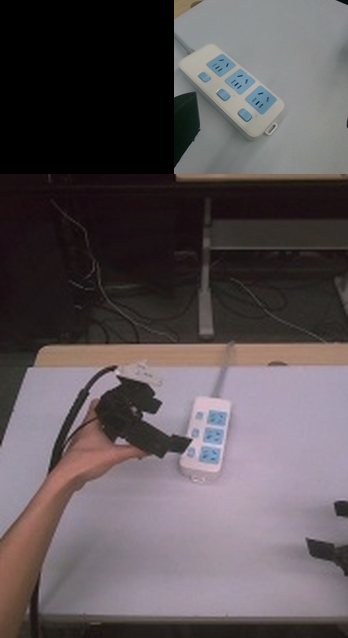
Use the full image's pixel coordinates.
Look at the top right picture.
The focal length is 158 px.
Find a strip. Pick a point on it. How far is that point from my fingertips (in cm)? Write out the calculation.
Where the fingertips would meet: at (273, 96), depth: about 11.2 cm
Strip: at (232, 90), depth: about 22.5 cm
Ahead = object depth - fingertip depth = 22.5 - 11.2 = 11.3 cm
Right of the fingertips: about -4.7 cm
Down from the fingertips: about -0.2 cm
Distance = sqrt(ahead^2 + right^2 + down^2) = sqrt(11.3^2 + (-4.7)^2 + (-0.2)^2) = 12.2 cm
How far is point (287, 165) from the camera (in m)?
0.209
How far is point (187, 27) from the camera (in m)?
0.318
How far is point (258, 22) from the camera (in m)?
0.353
